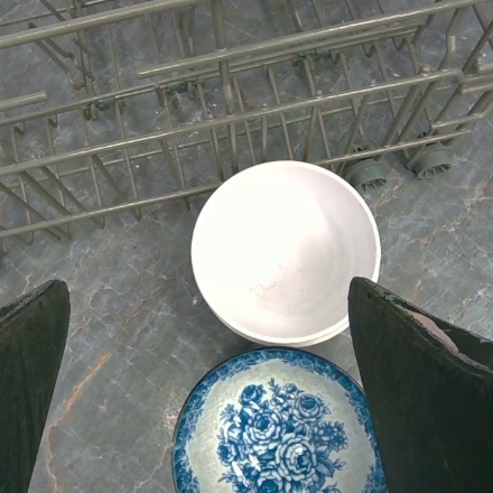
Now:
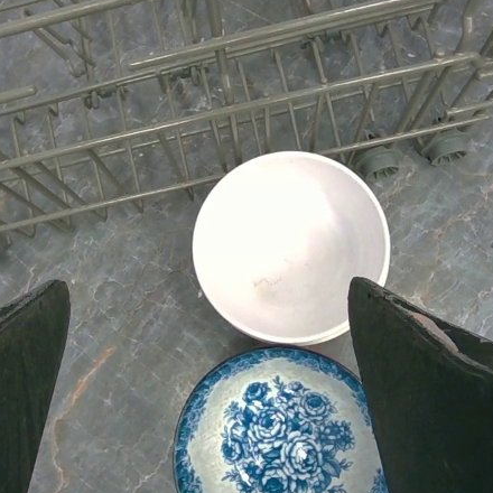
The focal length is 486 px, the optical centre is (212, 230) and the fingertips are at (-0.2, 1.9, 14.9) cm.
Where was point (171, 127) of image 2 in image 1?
[173, 135]
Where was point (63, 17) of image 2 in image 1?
[68, 29]
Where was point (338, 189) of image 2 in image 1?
[331, 198]
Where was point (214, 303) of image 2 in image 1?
[212, 306]
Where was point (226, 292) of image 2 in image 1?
[223, 296]
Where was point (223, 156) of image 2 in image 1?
[220, 166]
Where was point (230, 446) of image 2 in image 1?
[226, 448]
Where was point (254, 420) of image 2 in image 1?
[250, 422]
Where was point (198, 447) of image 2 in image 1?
[196, 448]
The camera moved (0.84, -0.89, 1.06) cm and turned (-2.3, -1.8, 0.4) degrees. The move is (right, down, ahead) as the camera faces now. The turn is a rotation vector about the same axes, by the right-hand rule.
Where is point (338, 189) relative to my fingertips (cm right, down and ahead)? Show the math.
Match in image 1: (331, 198)
Lens distortion: small, but the point shifts too little to triangulate reliably
Estimated depth ≈ 29.0 cm
Right of the camera = (x − centre x) × depth ÷ focal length = (338 − 212) × 29.0 ÷ 486 = 7.5 cm
Down from the camera = (y − centre y) × depth ÷ focal length = (189 − 230) × 29.0 ÷ 486 = -2.4 cm
From the fingertips = (right, down, depth) − fingertips = (7.5, -2.4, 29.0) − (-0.2, 1.9, 14.9) = (7.7, -4.3, 14.1) cm
Would the fingertips close on that exact spot? no
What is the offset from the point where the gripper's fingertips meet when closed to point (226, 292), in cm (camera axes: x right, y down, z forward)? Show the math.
Match in image 1: (223, 296)
Lens distortion: small
Corrected for the turn = (223, 296) rotated by (2.3, 1.8, -0.4) degrees = (239, 276)
Shift in y = 276 − 292 = -16 px
Pixels from centre = 276 − 230 = 46 px
Depth = (focal length × move down − pixels from centre × move ahead) ÷ shift = (486 × (-0.89) − 46 × 1.06) ÷ (-16) = (-432.54 − 48.76) ÷ (-16) = -481.3 ÷ (-16) = 30.1 cm
Right of the camera = (x − centre x) × depth ÷ focal length = (226 − 212) × 30.1 ÷ 486 = 0.9 cm
Down from the camera = (y − centre y) × depth ÷ focal length = (292 − 230) × 30.1 ÷ 486 = 3.8 cm
From the fingertips = (right, down, depth) − fingertips = (0.9, 3.8, 30.1) − (-0.2, 1.9, 14.9) = (1.1, 1.9, 15.2) cm
Would the fingertips close on that exact spot? no
